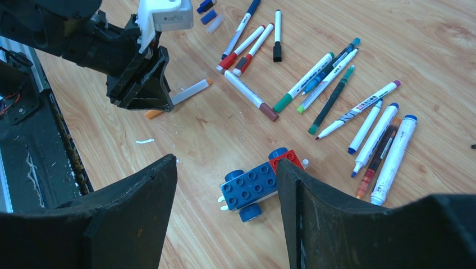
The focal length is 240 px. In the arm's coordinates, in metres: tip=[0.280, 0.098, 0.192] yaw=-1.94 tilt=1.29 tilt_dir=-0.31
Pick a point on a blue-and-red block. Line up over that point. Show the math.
Blue-and-red block: at (255, 182)
Where the gripper would land: (255, 195)
Offset right in the image ~ 0.002 m
Offset up in the image ~ 0.014 m
Image right, in the arm's axes = (cos(yaw), sin(yaw)) = (cos(-1.94), sin(-1.94)) = (-0.361, -0.933)
Image up, in the arm's axes = (-sin(yaw), cos(yaw)) = (0.933, -0.361)
Move = offset right * image right + offset up * image up = 0.002 * (-0.361, -0.933) + 0.014 * (0.933, -0.361) = (0.012, -0.007) m
New position = tip + move = (0.280, 0.098) + (0.012, -0.007) = (0.292, 0.091) m
Distance to move = sqrt(0.012**2 + (-0.007)**2) = 0.014 m
Already lined up (within 0.02 m)? 0.014 < 0.02, so yes
